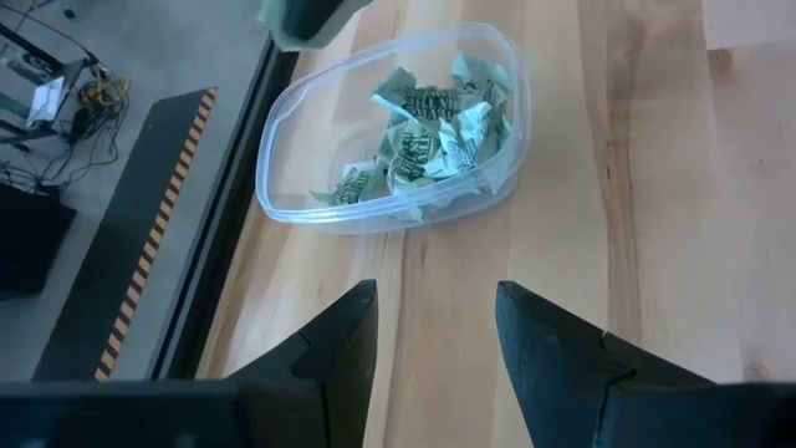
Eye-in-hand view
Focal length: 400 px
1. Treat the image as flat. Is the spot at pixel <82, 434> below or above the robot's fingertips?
below
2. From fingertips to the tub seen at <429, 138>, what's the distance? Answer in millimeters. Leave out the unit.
109
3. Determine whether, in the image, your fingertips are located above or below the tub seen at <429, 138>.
below
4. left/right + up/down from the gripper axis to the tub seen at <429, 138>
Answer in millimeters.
3 to the right and 29 up
